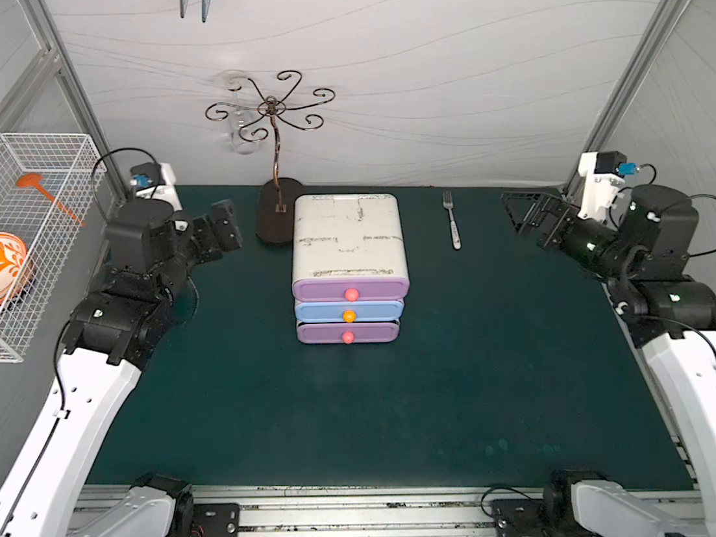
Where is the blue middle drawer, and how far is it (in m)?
(305, 312), 0.865 m
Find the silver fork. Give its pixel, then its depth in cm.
(448, 197), 121.4 cm
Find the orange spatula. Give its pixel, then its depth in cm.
(32, 180), 80.3 cm
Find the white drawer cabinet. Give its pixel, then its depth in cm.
(350, 235), 84.8 cm
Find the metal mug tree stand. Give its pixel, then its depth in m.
(280, 203), 1.150 m
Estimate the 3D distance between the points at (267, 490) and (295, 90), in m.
0.75
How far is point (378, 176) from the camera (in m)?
1.24
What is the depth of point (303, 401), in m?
0.90
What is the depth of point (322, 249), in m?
0.83
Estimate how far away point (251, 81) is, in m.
0.99
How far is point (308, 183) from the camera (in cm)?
124.6
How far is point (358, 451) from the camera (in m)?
0.83
